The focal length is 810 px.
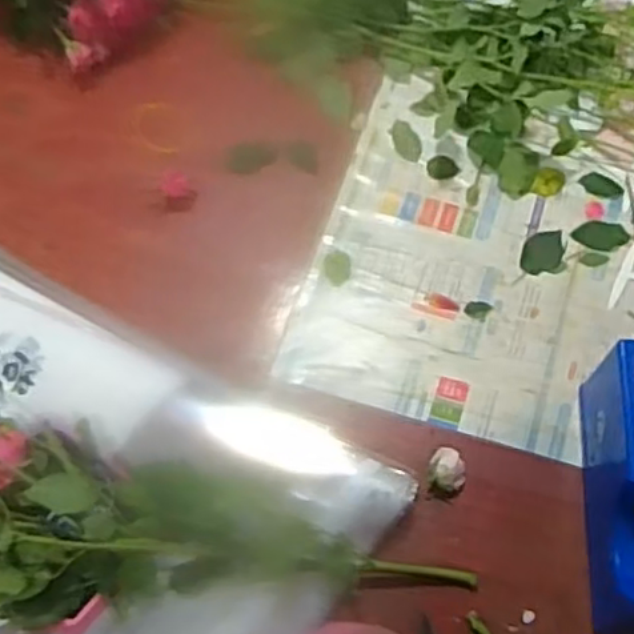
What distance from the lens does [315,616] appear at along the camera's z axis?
57.5 cm

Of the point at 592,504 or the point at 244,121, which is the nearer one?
the point at 592,504

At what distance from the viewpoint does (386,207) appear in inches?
29.06

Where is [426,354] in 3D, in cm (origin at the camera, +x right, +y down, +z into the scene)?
(9.2, 3.3, 66.4)

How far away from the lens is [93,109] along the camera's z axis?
80.6cm

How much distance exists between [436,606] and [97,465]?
277 mm

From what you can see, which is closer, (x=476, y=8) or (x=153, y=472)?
(x=153, y=472)

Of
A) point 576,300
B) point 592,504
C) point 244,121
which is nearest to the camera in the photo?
point 592,504

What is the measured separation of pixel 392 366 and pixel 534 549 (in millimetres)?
186

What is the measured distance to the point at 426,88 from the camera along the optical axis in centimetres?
78.3

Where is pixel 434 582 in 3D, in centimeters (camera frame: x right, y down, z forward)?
(8.8, 20.0, 58.1)

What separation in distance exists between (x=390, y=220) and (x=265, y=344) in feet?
0.527

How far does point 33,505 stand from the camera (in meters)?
0.590

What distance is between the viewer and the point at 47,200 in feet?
2.507

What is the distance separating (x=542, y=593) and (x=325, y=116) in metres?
0.463

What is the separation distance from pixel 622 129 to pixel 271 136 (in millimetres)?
327

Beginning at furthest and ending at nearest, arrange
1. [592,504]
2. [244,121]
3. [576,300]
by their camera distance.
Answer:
[244,121] > [576,300] > [592,504]

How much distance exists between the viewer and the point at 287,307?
695 millimetres

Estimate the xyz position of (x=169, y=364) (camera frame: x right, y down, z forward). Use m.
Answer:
(-0.114, 0.041, 0.669)

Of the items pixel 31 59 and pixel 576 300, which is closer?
pixel 576 300

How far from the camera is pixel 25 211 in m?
0.757

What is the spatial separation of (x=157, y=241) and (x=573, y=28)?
43.3 centimetres

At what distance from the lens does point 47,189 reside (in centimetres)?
77.0
